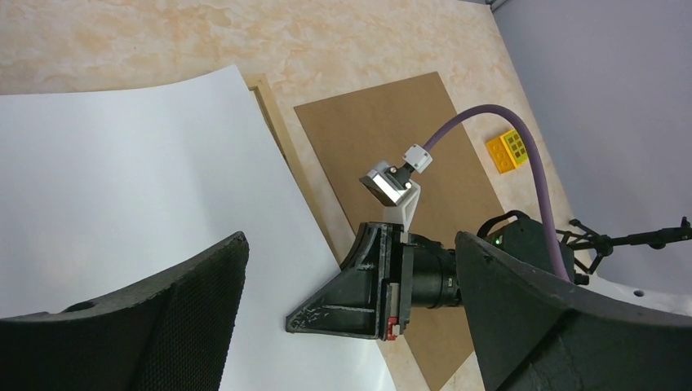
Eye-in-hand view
* **measured fingertip distance to the brown board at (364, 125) (metres):** 0.365
* **measured fingertip distance to the white sheet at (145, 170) (metres):** 0.271
